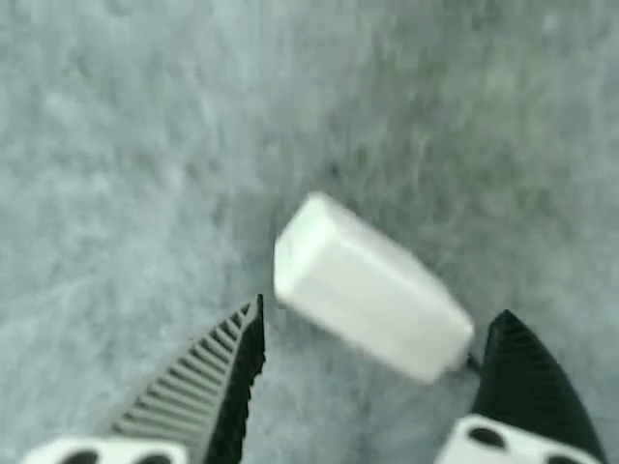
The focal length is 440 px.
<question>Please compute the straight-line distance between the point at (x=227, y=377) and the point at (x=382, y=59).
(a) 3 inches
(b) 11 inches
(c) 2 inches
(d) 6 inches</question>
<answer>a</answer>
<question>I'm checking: the point at (x=101, y=80) further than 7 inches from the camera?
(a) No
(b) Yes</question>
<answer>a</answer>
<question>Check: the point at (x=411, y=381) nearer than 12 inches to camera?
(a) Yes
(b) No</question>
<answer>a</answer>
<question>the point at (x=456, y=401) or the point at (x=227, y=377) nearer to camera
(a) the point at (x=227, y=377)
(b) the point at (x=456, y=401)</question>
<answer>a</answer>
<question>Estimate depth: the point at (x=460, y=156).
(a) 2 inches
(b) 4 inches</question>
<answer>b</answer>
<question>Tell me the distance from the viewpoint to the point at (x=74, y=34).
(a) 4 inches
(b) 6 inches</question>
<answer>a</answer>
<question>Distance from camera to the point at (x=382, y=59): does it exceed 2 inches?
(a) No
(b) Yes</question>
<answer>b</answer>
